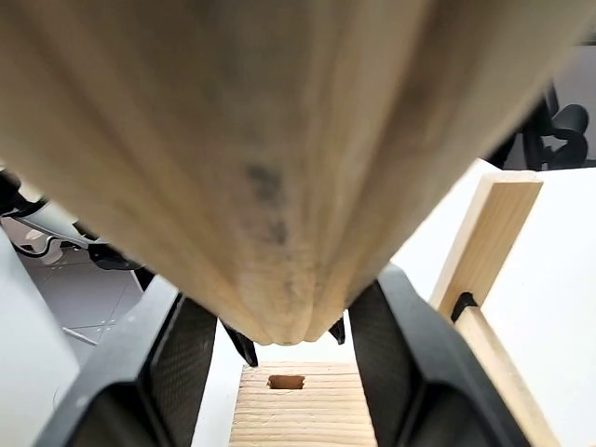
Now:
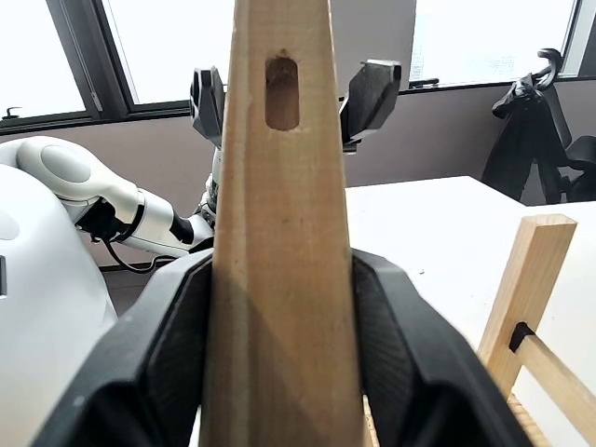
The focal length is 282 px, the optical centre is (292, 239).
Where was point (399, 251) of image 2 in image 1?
hidden
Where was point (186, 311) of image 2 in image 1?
on the gripper
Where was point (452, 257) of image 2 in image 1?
[429, 225]
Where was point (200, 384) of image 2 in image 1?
on the gripper
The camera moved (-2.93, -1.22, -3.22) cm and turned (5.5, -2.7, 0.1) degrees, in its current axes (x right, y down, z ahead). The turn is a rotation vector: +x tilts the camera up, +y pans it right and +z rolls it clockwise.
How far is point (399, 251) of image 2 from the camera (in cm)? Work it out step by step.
Same point in image 1: hidden, so can't triangulate
Depth ~ 58.5 cm
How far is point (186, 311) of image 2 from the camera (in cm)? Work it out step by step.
Same point in image 1: it moves with the camera, so can't triangulate
Depth ~ 6.7 cm
